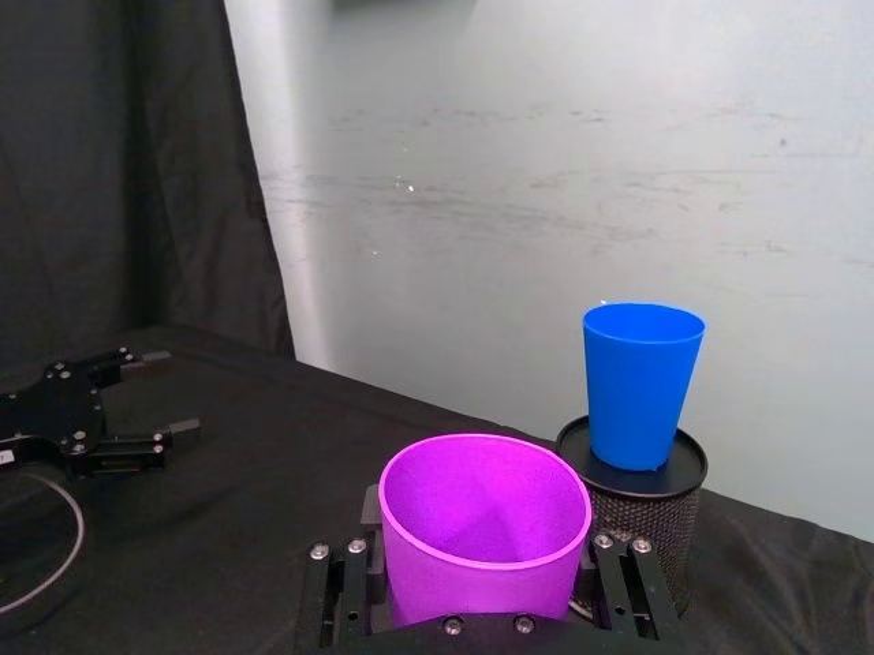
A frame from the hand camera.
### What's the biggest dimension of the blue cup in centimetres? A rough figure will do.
10

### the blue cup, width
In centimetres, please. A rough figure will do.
5

